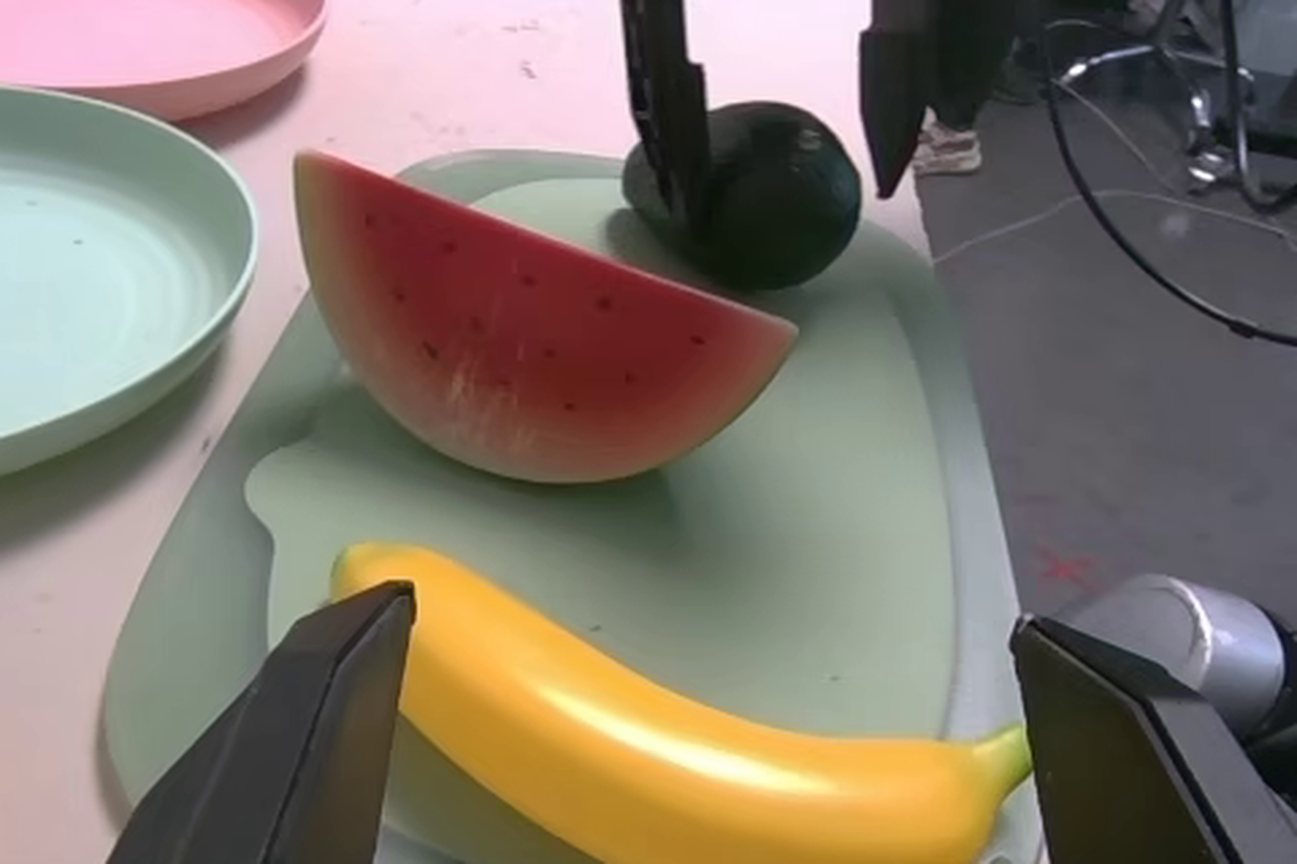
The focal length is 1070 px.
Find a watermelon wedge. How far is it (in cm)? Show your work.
Location: (545, 361)
Edge pixels: (308, 277), (721, 427)
Size in the image = √((721 - 308)² + (427 - 277)²) = 439 px
Physical size ≈ 11.5 cm
Distance from the camera = focal length × physical size / size in the image = 1070 × 11.5 / 439 = 28.0 cm
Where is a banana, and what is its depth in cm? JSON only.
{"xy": [737, 813], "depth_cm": 19.5}
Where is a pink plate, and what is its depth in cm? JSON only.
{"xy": [177, 23], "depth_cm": 46.3}
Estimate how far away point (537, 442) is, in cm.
28.1
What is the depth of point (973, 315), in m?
2.007
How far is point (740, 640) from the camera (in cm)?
26.4
